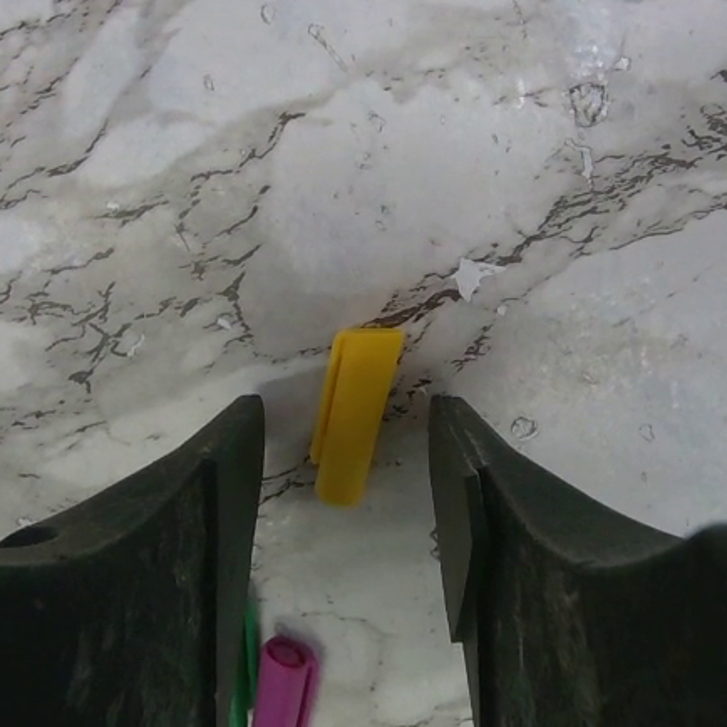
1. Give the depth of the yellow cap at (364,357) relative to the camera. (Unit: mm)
141 mm
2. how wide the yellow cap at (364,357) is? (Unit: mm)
14 mm
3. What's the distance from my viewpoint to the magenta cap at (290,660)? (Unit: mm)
159 mm
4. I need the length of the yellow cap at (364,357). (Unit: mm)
41 mm
